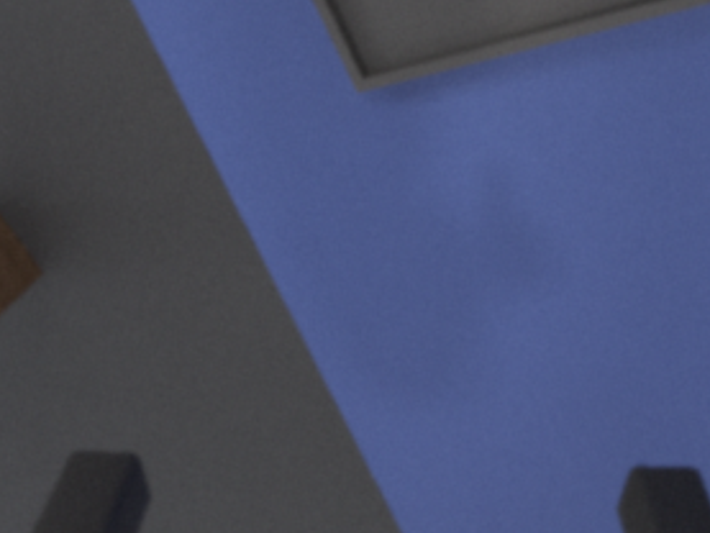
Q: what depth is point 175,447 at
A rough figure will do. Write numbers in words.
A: two thousand five hundred fourteen millimetres
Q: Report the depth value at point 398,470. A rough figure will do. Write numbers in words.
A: five hundred ninety-two millimetres
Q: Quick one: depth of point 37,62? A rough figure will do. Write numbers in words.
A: one thousand four hundred forty-two millimetres
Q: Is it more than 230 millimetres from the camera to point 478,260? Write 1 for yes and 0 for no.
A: 1
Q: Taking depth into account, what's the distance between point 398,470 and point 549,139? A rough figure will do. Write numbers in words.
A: three hundred sixty-three millimetres
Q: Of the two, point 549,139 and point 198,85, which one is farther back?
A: point 198,85
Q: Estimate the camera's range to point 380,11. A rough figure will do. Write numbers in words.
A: three hundred three millimetres
